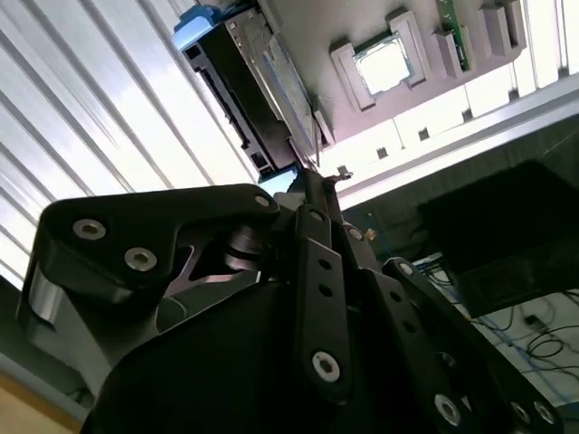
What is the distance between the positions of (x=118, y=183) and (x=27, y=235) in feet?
0.437

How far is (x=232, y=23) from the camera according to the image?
5.81 inches

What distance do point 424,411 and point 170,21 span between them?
1.008 feet

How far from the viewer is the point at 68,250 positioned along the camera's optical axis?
0.222 feet

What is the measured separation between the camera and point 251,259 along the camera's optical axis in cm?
11.0

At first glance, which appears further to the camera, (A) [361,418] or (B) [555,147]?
(B) [555,147]

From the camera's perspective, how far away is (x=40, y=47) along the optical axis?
0.946 feet

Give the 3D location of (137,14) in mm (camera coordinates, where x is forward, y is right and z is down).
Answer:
(275, -117, -156)

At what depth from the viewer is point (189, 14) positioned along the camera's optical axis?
13.8 cm

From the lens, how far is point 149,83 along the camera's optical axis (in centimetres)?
30.3

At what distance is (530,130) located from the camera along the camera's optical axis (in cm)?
31.7

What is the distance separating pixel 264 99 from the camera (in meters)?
0.157

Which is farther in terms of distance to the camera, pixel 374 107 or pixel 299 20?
pixel 374 107

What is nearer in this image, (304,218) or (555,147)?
(304,218)

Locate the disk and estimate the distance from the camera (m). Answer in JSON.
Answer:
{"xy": [249, 86], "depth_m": 0.154}

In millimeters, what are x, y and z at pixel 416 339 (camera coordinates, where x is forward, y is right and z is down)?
(80, 29, 28)

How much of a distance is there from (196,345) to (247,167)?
0.290 meters

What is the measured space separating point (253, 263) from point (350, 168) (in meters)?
0.250
